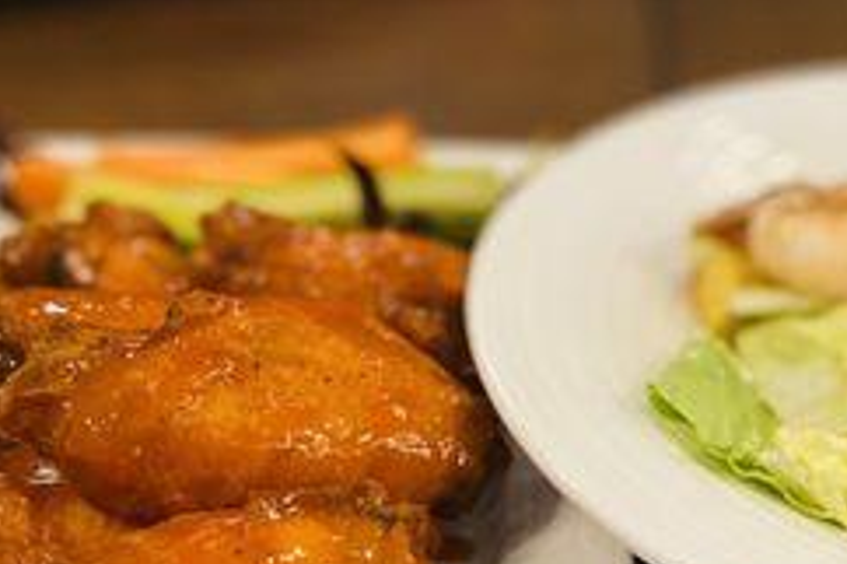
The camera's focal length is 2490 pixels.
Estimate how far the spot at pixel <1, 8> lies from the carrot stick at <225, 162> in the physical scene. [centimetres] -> 20.9 centimeters.
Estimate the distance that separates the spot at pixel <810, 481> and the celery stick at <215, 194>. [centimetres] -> 18.5 centimeters.
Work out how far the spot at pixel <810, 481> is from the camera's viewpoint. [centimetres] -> 43.9 centimeters.
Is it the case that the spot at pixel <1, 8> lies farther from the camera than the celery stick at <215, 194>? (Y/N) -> Y.
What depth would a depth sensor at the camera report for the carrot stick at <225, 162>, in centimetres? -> 58.7 centimeters.
